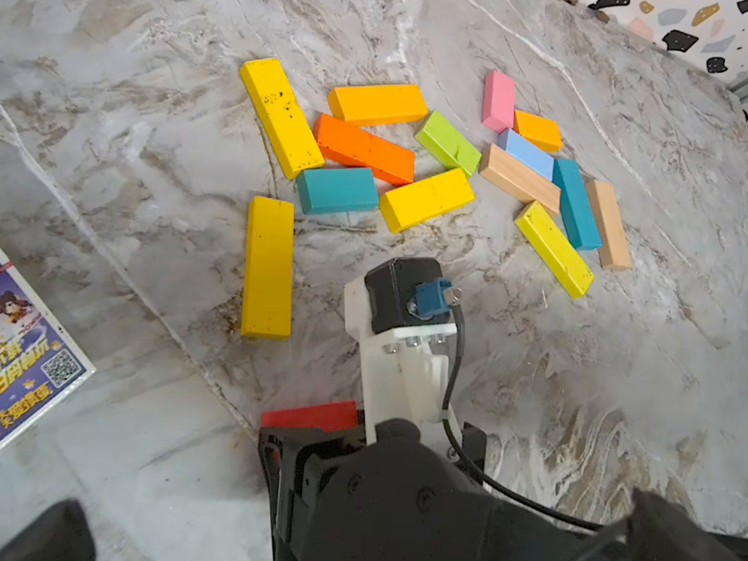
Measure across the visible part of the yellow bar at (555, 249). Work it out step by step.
Actual size: about 9.2 cm
Opposite edges: (525, 209), (586, 290)
Size in pixels = sqrt((586 - 525)^2 + (290 - 209)^2) = 101 px
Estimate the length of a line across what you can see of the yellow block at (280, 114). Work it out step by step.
Actual size: about 8.8 cm
Opposite edges: (257, 61), (305, 169)
Size in pixels = sqrt((305 - 257)^2 + (169 - 61)^2) = 118 px
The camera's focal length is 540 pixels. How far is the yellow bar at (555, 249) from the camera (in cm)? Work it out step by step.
Depth = focal length * actual size / size in pixels = 540 * 9.2 / 101 = 49.2 cm
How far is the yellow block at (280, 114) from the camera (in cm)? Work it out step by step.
Depth = focal length * actual size / size in pixels = 540 * 8.8 / 118 = 40.3 cm
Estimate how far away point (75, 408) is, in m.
0.30
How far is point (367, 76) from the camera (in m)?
0.48
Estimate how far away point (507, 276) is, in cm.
48.3
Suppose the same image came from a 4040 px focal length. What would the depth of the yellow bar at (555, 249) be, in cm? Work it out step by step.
Depth = focal length * actual size / size in pixels = 4040 * 9.2 / 101 = 368.0 cm
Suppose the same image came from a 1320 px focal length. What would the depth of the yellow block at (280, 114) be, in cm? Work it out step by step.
Depth = focal length * actual size / size in pixels = 1320 * 8.8 / 118 = 98.4 cm
